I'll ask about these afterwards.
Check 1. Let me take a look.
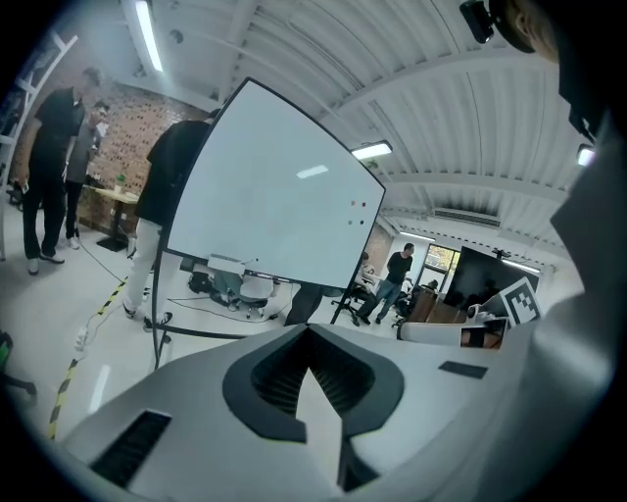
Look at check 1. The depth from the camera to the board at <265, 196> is 66.5 centimeters.
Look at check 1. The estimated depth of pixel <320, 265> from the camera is 95.0 centimeters.
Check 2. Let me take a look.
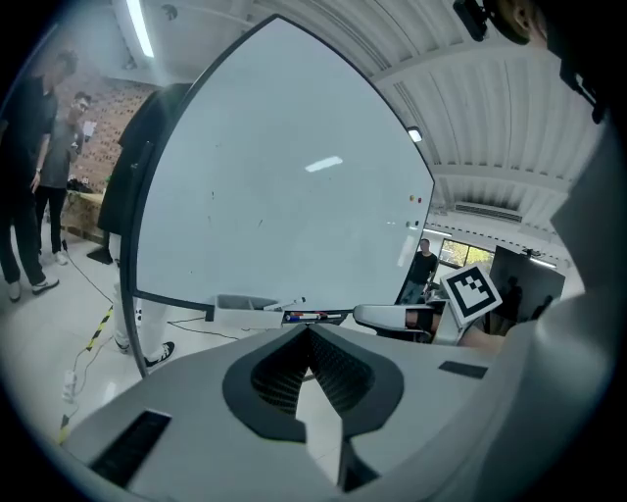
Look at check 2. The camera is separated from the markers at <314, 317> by 47.0 centimeters.
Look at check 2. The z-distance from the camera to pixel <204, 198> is 25.5 centimeters.
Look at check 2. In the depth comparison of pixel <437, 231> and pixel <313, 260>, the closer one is pixel <313, 260>.
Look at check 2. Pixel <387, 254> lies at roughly 64.4 centimeters from the camera.
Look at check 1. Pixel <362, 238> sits 111.0 centimeters from the camera.
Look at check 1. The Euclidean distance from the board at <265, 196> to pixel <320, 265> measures 53.4 centimeters.
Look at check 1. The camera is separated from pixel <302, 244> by 83.7 centimeters.
